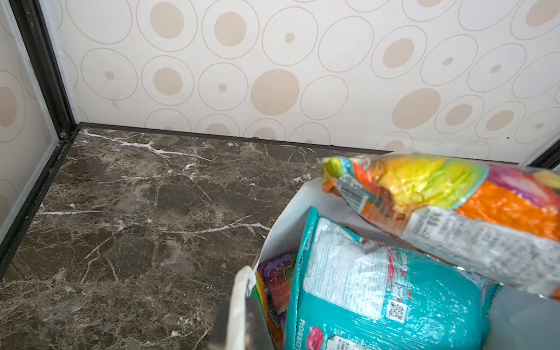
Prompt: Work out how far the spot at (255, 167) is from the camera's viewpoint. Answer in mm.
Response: 571mm

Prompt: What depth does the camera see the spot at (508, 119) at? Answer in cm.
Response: 75.6cm

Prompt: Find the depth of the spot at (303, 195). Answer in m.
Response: 0.225m

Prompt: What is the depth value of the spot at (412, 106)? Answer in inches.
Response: 26.7in

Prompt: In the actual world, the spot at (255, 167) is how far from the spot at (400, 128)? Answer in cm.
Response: 38.1cm

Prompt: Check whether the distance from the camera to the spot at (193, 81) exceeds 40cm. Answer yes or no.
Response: yes

